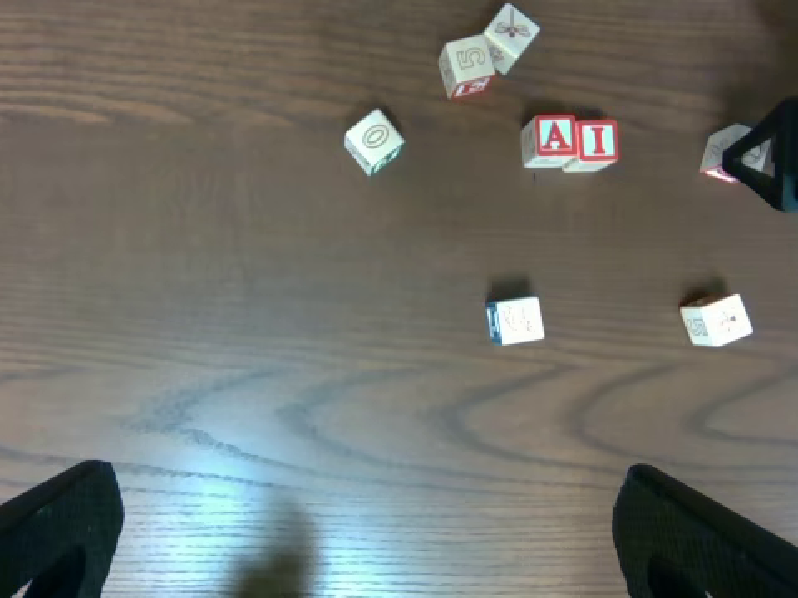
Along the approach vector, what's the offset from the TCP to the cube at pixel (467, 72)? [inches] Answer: 13.4 inches
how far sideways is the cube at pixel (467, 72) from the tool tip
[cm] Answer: right: 7.4 centimeters
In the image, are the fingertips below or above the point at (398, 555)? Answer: above
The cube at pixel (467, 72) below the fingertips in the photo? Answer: no
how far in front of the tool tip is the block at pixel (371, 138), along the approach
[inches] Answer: 12.4 inches
